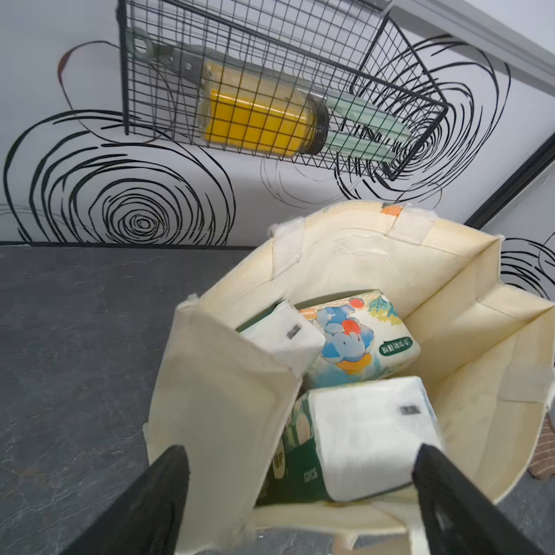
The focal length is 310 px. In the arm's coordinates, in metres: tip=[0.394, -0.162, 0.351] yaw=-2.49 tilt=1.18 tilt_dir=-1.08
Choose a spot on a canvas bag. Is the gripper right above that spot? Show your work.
Canvas bag: pixel (484, 328)
Where the gripper would land: (264, 479)
Error right in the image ≈ 0.239 m
Error up in the image ≈ 0.146 m
Image right, in the arm's axes = (cos(yaw), sin(yaw)) = (cos(-2.49), sin(-2.49)) = (-0.795, -0.606)
Image up, in the arm's axes = (-sin(yaw), cos(yaw)) = (0.606, -0.795)
Move = error right × image right + error up × image up = 0.239 × (-0.795, -0.606) + 0.146 × (0.606, -0.795) = (-0.102, -0.261) m
New position = tip + move = (0.394, -0.162) + (-0.102, -0.261) = (0.292, -0.423) m
Length of the move = √((-0.102)² + (-0.261)²) = 0.280 m
Lined up (within 0.02 m)? 0.280 ≥ 0.02, so no
